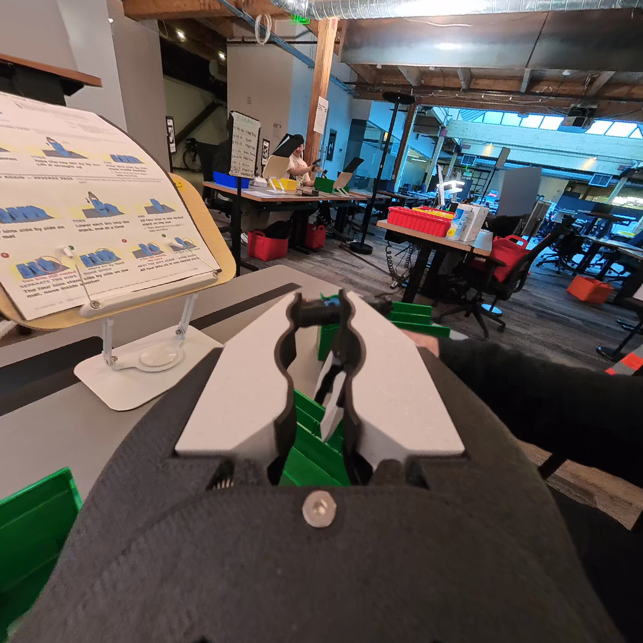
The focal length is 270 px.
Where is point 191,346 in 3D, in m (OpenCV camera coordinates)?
(-0.280, 0.053, 0.583)

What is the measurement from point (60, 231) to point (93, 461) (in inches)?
12.32

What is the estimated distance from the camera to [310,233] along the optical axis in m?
3.72

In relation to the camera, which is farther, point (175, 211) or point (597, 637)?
point (175, 211)

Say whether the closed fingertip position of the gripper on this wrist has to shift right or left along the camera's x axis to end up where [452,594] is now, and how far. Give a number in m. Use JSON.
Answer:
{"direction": "right", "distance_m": 0.019}

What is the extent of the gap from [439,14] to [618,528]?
4.45m

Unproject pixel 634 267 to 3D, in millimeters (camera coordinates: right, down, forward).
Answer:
(5024, -874, 4330)

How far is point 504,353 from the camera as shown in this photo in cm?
31.4

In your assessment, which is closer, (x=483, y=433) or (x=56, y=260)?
(x=483, y=433)

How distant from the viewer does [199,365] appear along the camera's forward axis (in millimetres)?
86

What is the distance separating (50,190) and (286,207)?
257.2 centimetres

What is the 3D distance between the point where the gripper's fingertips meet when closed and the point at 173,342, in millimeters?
530

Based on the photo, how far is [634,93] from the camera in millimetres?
4605

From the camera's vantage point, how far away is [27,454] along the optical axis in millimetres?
352

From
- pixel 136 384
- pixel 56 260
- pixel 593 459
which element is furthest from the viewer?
pixel 136 384

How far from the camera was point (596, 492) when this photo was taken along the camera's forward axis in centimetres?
124.4

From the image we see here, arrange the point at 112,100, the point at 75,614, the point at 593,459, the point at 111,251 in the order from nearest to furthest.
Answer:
the point at 75,614, the point at 593,459, the point at 111,251, the point at 112,100

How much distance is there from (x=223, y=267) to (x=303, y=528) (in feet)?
1.81

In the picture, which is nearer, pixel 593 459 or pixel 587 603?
pixel 587 603

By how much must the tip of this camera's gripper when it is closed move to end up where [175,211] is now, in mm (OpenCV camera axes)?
(-273, -189, 351)

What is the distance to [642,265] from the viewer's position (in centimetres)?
57.0

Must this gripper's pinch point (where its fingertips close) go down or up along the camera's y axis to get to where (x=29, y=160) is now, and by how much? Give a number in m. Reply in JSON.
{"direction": "up", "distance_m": 0.206}

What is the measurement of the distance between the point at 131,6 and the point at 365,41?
15.131 ft

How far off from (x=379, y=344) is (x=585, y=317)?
179.54 inches

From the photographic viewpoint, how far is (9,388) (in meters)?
0.43

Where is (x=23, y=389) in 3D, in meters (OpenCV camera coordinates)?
(-0.474, 0.109, 0.430)

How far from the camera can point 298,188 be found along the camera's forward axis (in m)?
3.26
